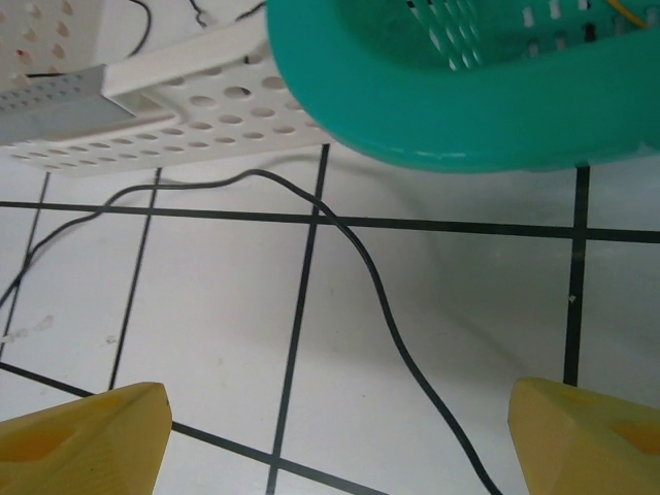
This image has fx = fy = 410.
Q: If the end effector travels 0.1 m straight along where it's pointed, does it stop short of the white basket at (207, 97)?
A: No.
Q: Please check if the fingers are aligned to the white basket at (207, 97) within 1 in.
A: No.
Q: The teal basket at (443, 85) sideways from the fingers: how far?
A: It's 1.3 cm right.
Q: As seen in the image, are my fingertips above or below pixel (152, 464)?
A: The fingertips appear above pixel (152, 464) in the image.
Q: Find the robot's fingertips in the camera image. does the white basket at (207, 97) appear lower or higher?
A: In the camera image, the white basket at (207, 97) appears higher than the robot's fingertips.
